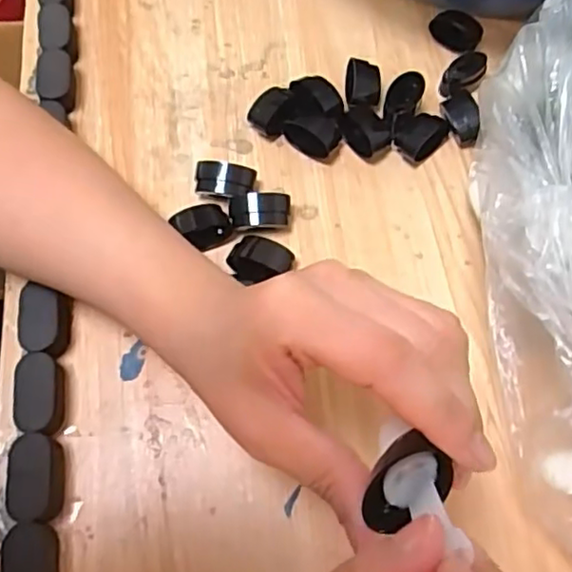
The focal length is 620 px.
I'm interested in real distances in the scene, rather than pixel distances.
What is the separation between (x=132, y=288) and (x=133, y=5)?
0.253 metres

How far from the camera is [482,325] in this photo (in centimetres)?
33.4

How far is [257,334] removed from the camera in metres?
0.199

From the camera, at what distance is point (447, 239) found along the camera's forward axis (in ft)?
1.157

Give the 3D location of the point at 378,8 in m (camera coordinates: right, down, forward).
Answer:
(0.064, -0.194, 0.417)

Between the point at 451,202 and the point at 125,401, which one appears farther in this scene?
the point at 451,202

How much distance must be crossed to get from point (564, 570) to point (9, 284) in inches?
12.07

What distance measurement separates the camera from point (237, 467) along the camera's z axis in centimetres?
30.4

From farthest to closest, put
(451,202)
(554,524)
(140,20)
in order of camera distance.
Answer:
(140,20), (451,202), (554,524)

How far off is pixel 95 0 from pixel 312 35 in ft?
0.484

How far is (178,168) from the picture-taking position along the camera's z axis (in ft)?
1.209

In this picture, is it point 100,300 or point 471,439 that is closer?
point 471,439

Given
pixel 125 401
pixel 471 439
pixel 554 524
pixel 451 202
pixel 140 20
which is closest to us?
pixel 471 439

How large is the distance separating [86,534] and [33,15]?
31.3cm

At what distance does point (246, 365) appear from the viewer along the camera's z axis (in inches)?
8.21

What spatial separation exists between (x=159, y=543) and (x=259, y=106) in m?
0.240

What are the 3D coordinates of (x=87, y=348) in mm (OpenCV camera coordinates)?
(-101, 31, 329)

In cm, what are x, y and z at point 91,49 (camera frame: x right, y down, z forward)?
(-12.6, -15.4, 40.3)

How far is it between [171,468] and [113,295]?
0.310 feet

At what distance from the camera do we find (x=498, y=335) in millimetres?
276

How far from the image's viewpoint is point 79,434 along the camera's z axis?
1.026ft

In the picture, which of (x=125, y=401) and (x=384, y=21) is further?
(x=384, y=21)

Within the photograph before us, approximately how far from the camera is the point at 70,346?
1.075 ft
